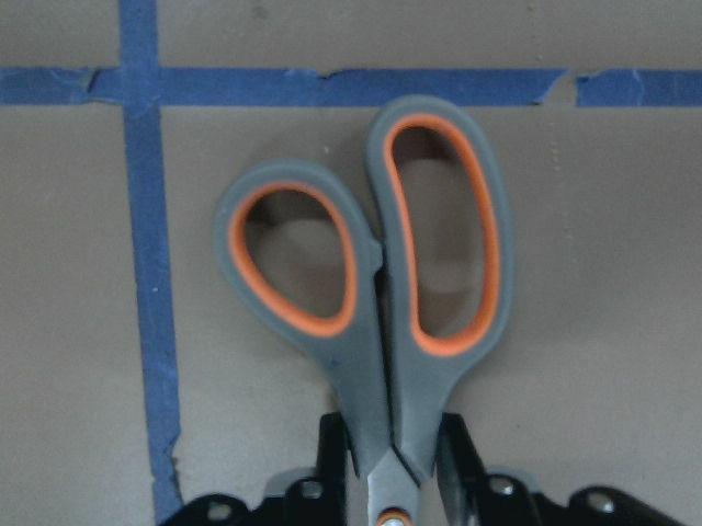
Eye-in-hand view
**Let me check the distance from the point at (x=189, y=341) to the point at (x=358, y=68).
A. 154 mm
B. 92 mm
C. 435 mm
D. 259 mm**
B

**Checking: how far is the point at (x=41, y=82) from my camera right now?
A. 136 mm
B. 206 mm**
A

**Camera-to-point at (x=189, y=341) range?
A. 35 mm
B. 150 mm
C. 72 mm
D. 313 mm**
B

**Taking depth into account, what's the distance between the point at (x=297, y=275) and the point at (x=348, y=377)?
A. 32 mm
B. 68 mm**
A

